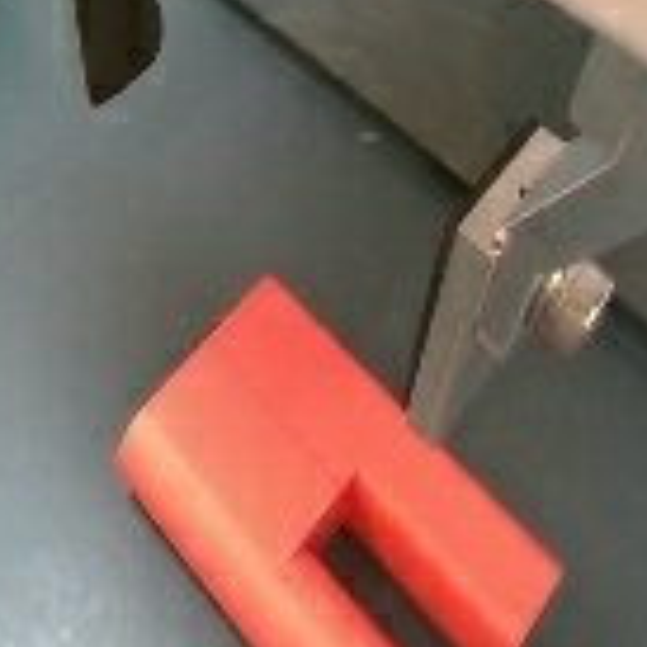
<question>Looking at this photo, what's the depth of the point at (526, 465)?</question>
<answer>23.0 cm.</answer>
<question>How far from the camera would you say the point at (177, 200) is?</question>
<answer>26.2 cm.</answer>
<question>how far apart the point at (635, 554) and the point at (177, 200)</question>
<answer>16.8 cm.</answer>
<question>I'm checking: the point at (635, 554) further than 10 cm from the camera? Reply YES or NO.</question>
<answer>YES.</answer>
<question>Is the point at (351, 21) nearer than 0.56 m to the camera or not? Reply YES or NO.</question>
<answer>YES.</answer>
